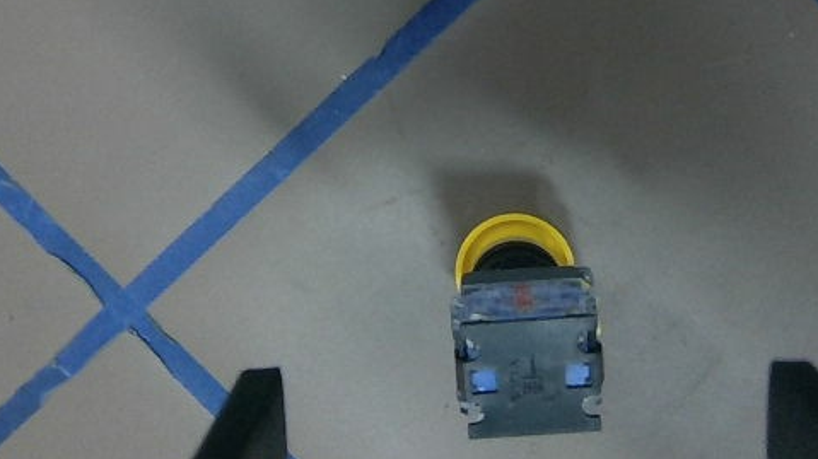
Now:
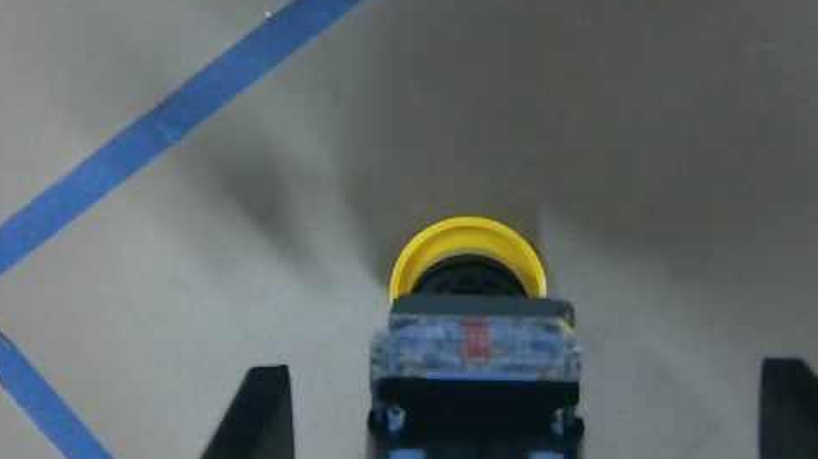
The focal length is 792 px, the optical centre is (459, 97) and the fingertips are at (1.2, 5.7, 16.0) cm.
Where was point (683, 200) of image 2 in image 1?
[672, 184]
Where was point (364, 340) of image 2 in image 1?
[441, 312]
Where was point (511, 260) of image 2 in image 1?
[544, 242]
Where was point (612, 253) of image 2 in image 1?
[621, 230]
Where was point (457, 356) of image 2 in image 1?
[510, 306]
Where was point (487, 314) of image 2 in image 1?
[529, 280]
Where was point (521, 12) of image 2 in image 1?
[533, 56]
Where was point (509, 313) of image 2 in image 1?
[544, 277]
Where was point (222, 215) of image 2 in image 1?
[325, 231]
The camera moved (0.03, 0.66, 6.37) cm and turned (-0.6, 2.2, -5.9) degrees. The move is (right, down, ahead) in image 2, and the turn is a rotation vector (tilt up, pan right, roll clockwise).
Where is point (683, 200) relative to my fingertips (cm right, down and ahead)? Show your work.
Same point in image 1: (672, 184)
Lens distortion: small
Corrected for the turn = (672, 184) rotated by (0.6, -2.2, 5.9) degrees = (630, 195)
Parallax in x = 630 − 683 = -53 px
Pixels from centre = 630 − 459 = 171 px
Depth = (focal length × move right − pixels from centre × move ahead) ÷ parallax = (792 × 0.03 − 171 × 6.37) ÷ (-53) = (23.76 − 1089.27) ÷ (-53) = -1065.51 ÷ (-53) = 20.1 cm
Right of the camera = (x − centre x) × depth ÷ focal length = (683 − 459) × 20.1 ÷ 792 = 5.7 cm
Down from the camera = (y − centre y) × depth ÷ focal length = (200 − 97) × 20.1 ÷ 792 = 2.6 cm
Offset = (right, down, depth) − fingertips = (5.7, 2.6, 20.1) − (1.2, 5.7, 16.0) = (4.5, -3.1, 4.1) cm
Is that point where the fingertips would close? no
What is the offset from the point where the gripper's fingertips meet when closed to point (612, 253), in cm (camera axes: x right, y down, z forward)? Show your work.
Same point in image 1: (621, 230)
Lens distortion: small
Corrected for the turn = (621, 230) rotated by (0.6, -2.2, 5.9) degrees = (575, 235)
Parallax in x = 575 − 612 = -37 px
Pixels from centre = 575 − 459 = 116 px
Depth = (focal length × move right − pixels from centre × move ahead) ÷ parallax = (792 × 0.03 − 116 × 6.37) ÷ (-37) = (23.76 − 738.92) ÷ (-37) = -715.16 ÷ (-37) = 19.3 cm
Right of the camera = (x − centre x) × depth ÷ focal length = (612 − 459) × 19.3 ÷ 792 = 3.7 cm
Down from the camera = (y − centre y) × depth ÷ focal length = (253 − 97) × 19.3 ÷ 792 = 3.8 cm
Offset = (right, down, depth) − fingertips = (3.7, 3.8, 19.3) − (1.2, 5.7, 16.0) = (2.5, -1.9, 3.3) cm
Is that point where the fingertips would close? no
